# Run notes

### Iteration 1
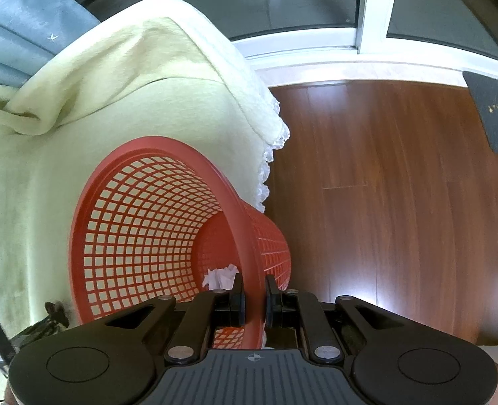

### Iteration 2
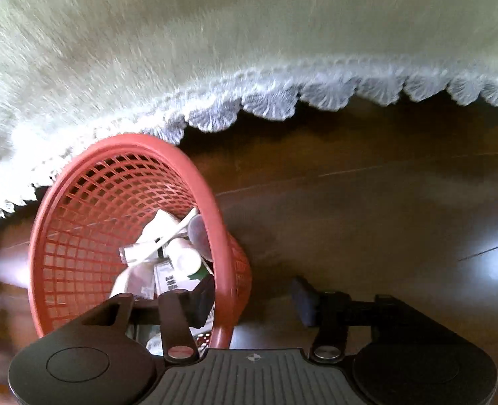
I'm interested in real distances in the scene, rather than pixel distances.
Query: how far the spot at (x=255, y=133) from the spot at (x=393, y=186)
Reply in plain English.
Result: Roughly 21 cm.
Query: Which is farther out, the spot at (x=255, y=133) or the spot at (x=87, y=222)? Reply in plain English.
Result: Farther: the spot at (x=255, y=133)
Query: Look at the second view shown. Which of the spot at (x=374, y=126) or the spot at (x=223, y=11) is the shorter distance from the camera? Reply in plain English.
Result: That would be the spot at (x=223, y=11).
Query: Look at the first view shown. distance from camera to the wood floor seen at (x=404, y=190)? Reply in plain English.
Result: The camera is 69 cm from the wood floor seen at (x=404, y=190).
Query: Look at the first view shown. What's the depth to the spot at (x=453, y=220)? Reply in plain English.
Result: Maybe 64 cm.
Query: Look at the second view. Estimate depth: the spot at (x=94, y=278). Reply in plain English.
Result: Looks like 19 cm.
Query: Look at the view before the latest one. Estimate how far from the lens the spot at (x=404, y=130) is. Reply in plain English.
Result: Maybe 71 cm.
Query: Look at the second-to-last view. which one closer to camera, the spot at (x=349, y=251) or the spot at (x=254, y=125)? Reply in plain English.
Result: The spot at (x=254, y=125) sits closer.
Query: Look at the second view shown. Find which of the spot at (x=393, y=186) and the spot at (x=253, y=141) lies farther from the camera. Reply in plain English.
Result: The farther one is the spot at (x=253, y=141).
